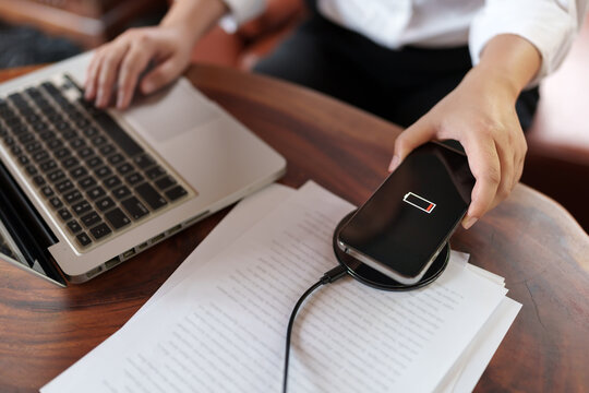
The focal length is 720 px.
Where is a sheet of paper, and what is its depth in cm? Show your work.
Location: (226, 234)
Opposite edges: (136, 312), (285, 186)
Apparent span = √((285 - 136)² + (312 - 186)²) = 195 px
Actual span ≈ 17.3 cm
Distance from the camera = focal length · actual span / apparent span = 720 · 17.3 / 195 = 63.9 cm
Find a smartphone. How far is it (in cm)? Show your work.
Location: (411, 213)
Opposite edges: (368, 264), (463, 152)
Apparent span = √((463 - 368)² + (264 - 152)²) = 147 px
Actual span ≈ 11.8 cm
Distance from the camera = focal length · actual span / apparent span = 720 · 11.8 / 147 = 57.8 cm
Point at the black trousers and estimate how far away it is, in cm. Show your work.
Location: (374, 71)
Opposite edges: (261, 60), (536, 104)
Apparent span = √((536 - 261)² + (104 - 60)²) = 278 px
Actual span ≈ 35.5 cm
Distance from the camera = focal length · actual span / apparent span = 720 · 35.5 / 278 = 91.9 cm
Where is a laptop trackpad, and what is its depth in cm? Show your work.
Location: (170, 111)
Opposite edges: (127, 120), (209, 103)
Apparent span = √((209 - 127)² + (120 - 103)²) = 84 px
Actual span ≈ 8.6 cm
Distance from the camera = focal length · actual span / apparent span = 720 · 8.6 / 84 = 73.7 cm
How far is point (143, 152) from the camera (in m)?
0.677
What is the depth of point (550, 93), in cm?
90.4
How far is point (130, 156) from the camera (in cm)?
67.2
